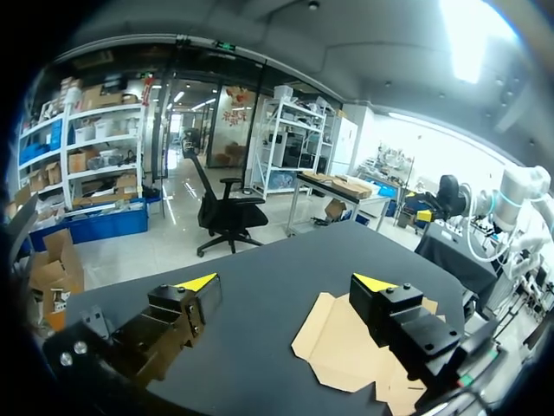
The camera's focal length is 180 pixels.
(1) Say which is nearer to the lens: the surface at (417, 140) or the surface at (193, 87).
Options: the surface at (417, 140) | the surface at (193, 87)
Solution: the surface at (193, 87)
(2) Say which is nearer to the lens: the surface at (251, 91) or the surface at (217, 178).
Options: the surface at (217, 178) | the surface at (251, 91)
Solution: the surface at (251, 91)
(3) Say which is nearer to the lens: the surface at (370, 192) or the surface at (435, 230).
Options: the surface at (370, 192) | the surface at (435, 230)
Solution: the surface at (435, 230)
